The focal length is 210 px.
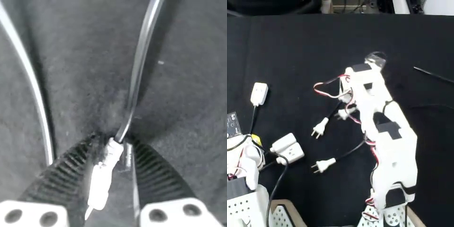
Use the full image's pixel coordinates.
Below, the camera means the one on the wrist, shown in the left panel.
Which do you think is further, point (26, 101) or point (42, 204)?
point (26, 101)

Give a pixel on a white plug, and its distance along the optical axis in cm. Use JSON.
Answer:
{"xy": [101, 176], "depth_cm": 12.4}

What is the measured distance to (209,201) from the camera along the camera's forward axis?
0.135 metres

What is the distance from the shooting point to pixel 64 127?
115 mm

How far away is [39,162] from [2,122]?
0.032 meters

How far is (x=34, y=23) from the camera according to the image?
0.091m

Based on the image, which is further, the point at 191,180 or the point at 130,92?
the point at 191,180

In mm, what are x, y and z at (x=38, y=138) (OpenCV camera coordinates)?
(-42, 14, 122)

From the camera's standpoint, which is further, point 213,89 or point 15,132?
point 15,132

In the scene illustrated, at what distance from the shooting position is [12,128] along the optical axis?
0.120 m

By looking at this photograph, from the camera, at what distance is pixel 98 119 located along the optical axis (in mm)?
112

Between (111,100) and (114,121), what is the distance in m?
0.012

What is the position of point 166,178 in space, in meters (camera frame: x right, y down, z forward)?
(0.023, 0.028, 0.092)

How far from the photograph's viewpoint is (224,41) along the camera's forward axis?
0.278 feet

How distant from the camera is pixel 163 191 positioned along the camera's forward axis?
3.40 inches

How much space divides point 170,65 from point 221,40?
22 mm

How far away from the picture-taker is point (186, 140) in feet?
0.374
